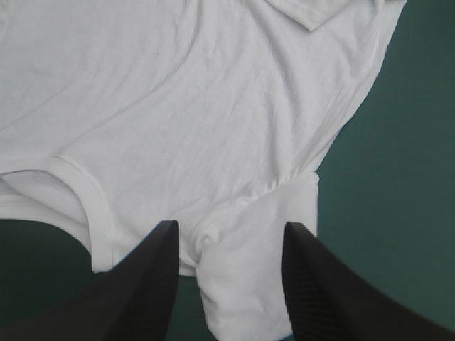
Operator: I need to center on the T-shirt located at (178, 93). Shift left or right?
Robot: Easy: left.
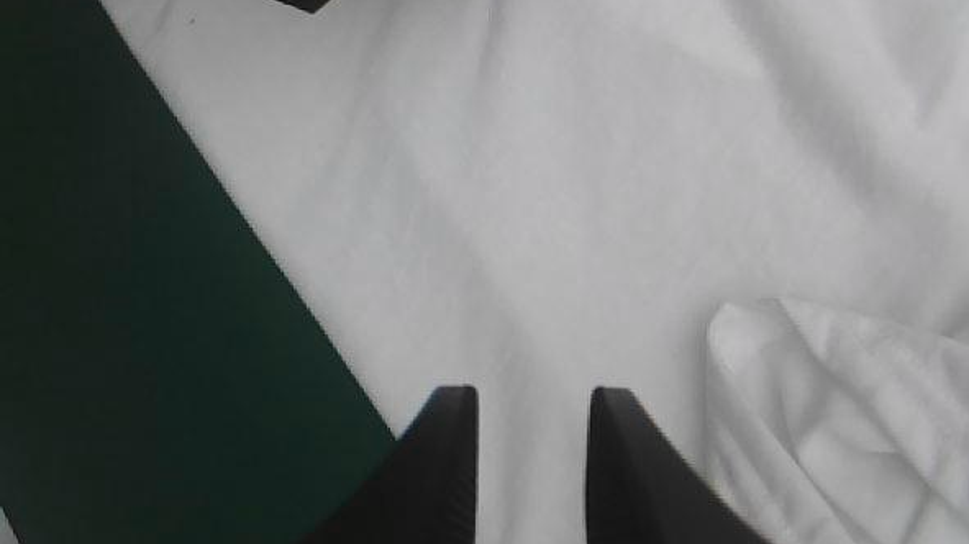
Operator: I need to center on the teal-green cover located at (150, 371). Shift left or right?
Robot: Easy: left.
